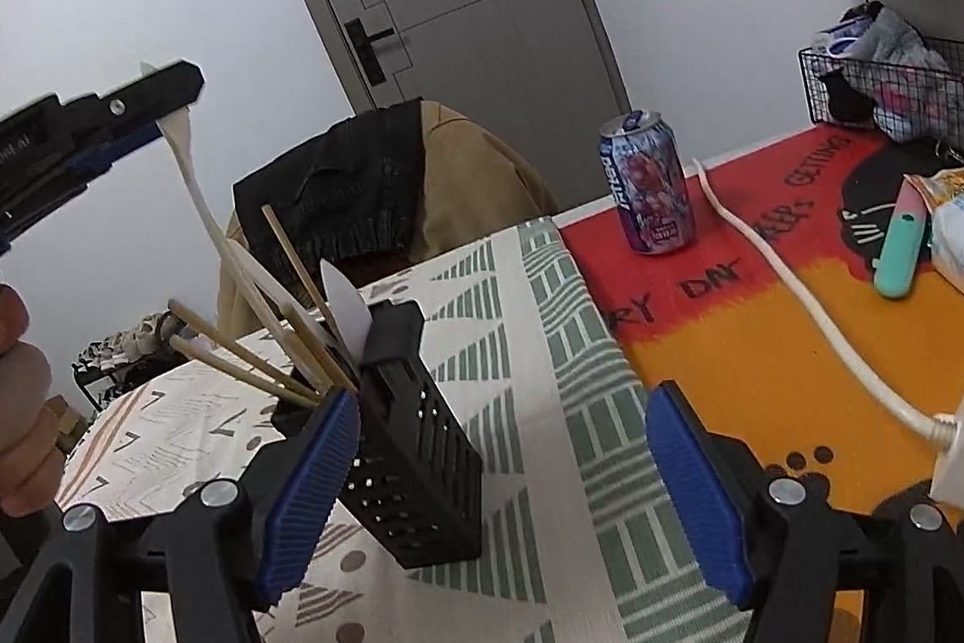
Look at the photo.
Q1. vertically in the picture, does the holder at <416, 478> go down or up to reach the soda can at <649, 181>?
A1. up

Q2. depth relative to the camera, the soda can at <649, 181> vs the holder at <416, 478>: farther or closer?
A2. farther

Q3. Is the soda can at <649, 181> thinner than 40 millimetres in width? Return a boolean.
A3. false

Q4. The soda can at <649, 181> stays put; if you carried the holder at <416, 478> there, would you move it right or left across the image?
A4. right

